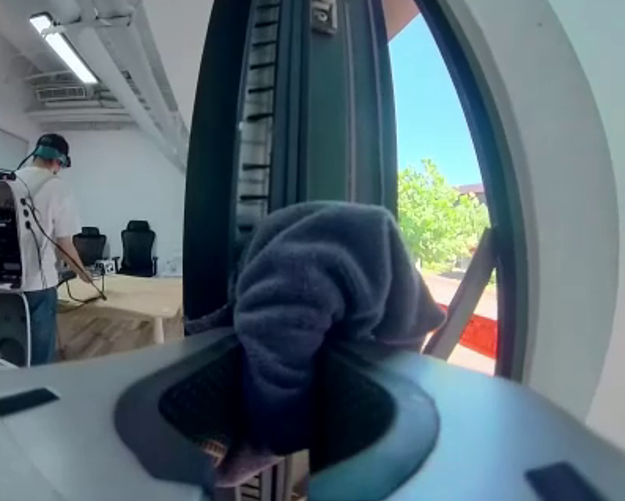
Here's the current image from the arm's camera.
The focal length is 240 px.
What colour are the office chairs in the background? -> The office chairs are black.
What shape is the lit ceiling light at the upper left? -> Long and narrow
How much depth separates the spot at (262,394) from the spot at (348,30)? Report lengths in centimeters. Roughly is fine. Answer in a sentence. -> The spot at (348,30) is farther by 4 cm.
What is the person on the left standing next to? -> A table
Is the table seen at (118,303) farther from the camera than the spot at (88,153)? Return a boolean. -> False
what depth is the dark grey cloth seen at (323,281) at
Report lengths in centimeters. Roughly is fine. Answer in a sentence. -> The depth is 9 cm.
